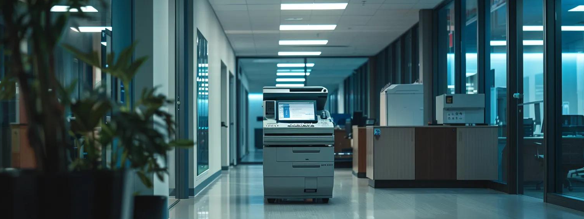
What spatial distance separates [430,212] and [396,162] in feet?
7.69

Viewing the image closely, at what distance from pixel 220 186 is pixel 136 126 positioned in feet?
20.5

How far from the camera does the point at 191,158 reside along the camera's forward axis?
6.78m

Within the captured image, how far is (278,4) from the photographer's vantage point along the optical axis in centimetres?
876

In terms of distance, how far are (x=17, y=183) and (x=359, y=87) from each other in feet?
48.5

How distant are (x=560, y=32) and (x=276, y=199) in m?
3.47

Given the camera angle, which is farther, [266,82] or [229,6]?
[266,82]

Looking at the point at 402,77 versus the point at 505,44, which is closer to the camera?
the point at 505,44

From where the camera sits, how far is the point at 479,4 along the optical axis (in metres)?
7.67

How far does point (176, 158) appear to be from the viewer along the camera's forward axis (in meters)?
6.36

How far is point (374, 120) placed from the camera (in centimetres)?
1003

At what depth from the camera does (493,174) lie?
7.48 metres

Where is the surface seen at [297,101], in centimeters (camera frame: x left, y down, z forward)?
(-6, -9, 633)

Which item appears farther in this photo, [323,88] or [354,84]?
[354,84]

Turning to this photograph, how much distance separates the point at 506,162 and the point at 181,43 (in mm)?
4175

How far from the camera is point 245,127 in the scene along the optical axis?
1956 centimetres

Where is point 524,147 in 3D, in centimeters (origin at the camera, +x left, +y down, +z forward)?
(-279, 45, 681)

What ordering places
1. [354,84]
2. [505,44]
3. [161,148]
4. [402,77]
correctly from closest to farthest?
[161,148]
[505,44]
[402,77]
[354,84]

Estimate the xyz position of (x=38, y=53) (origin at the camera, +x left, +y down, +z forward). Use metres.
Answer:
(0.85, -0.19, 1.93)

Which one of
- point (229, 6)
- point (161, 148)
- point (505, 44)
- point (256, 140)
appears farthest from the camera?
point (256, 140)

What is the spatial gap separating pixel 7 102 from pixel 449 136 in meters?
5.99

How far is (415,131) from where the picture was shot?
759 cm

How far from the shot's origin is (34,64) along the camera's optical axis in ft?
8.02
